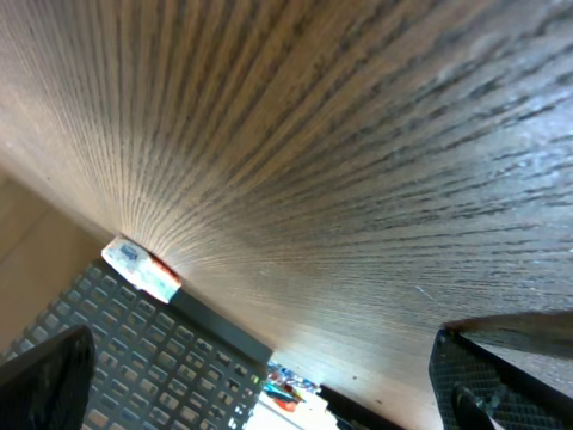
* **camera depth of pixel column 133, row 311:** 580 mm
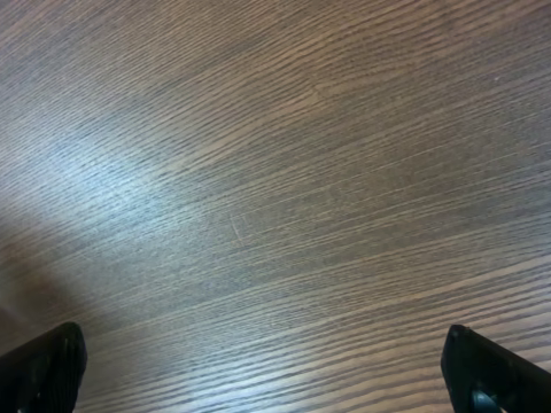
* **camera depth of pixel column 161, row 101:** 231 mm
